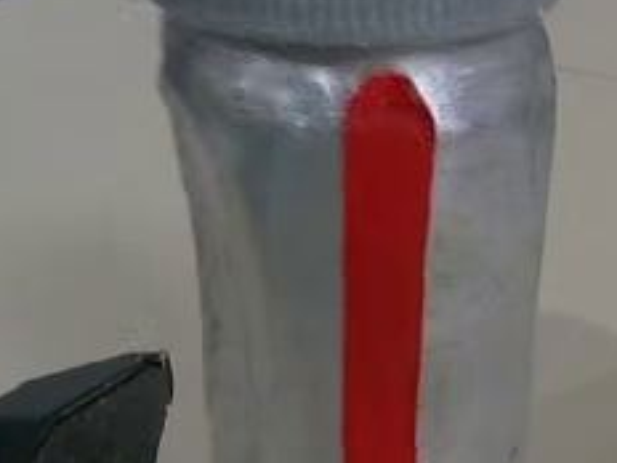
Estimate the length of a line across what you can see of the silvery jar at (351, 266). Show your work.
Actual span ≈ 4.7 cm
Edge pixels: (197, 256), (537, 279)
Span in pixels = √((537 − 197)² + (279 − 256)²) = 341 px
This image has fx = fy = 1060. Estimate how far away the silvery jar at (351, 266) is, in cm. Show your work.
Depth = focal length × actual span ÷ span in pixels = 1060 × 4.7 ÷ 341 = 14.6 cm
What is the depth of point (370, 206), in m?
0.127
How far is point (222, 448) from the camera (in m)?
0.161
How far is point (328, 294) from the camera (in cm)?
13.4
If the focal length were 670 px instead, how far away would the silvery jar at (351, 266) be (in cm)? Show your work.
Depth = focal length × actual span ÷ span in pixels = 670 × 4.7 ÷ 341 = 9.2 cm
